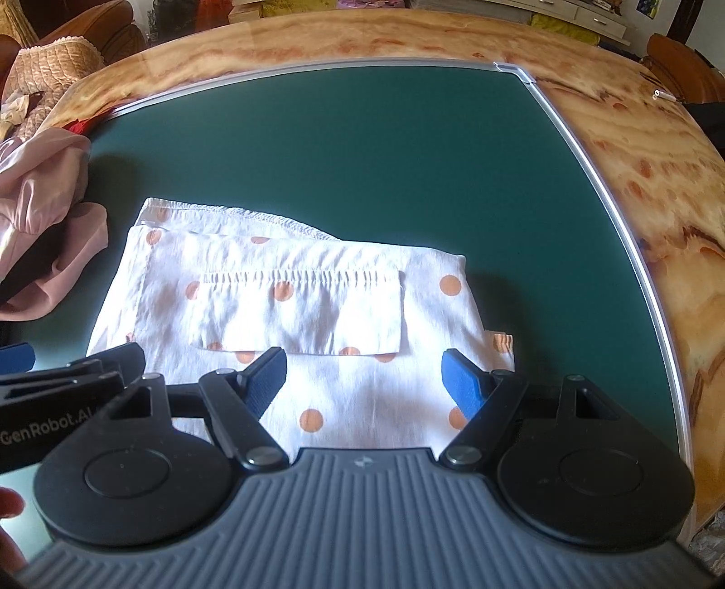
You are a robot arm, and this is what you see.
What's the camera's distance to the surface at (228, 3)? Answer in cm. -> Roughly 125 cm
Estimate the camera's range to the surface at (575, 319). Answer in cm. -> Roughly 22 cm
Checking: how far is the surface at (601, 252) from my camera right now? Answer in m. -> Roughly 0.24 m
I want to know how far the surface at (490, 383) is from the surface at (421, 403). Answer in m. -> Roughly 0.08 m
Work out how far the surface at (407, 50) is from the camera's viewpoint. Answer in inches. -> Roughly 16 in
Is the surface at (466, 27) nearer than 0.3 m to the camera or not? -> No
